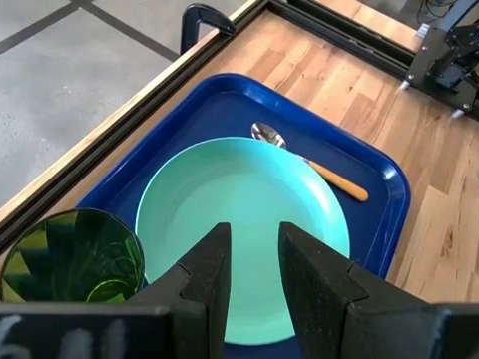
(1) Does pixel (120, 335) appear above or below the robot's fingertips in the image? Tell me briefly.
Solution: Pixel (120, 335) appears below the robot's fingertips in the image.
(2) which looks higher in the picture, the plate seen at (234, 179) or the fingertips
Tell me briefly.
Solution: In the picture, the plate seen at (234, 179) appears higher than the fingertips.
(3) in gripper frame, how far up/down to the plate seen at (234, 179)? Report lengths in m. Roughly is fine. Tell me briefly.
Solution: Move the gripper 0.09 metres down.
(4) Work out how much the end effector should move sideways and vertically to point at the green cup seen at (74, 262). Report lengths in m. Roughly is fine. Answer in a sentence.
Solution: The offset is 0.14 metres to the left and 0.10 metres down.
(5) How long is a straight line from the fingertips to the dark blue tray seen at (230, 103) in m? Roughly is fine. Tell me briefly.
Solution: 0.44 metres, roughly.
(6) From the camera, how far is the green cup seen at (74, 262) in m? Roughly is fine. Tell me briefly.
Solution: Approximately 0.28 metres.
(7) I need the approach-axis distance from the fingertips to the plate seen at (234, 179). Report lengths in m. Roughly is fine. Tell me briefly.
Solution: Roughly 0.32 metres.
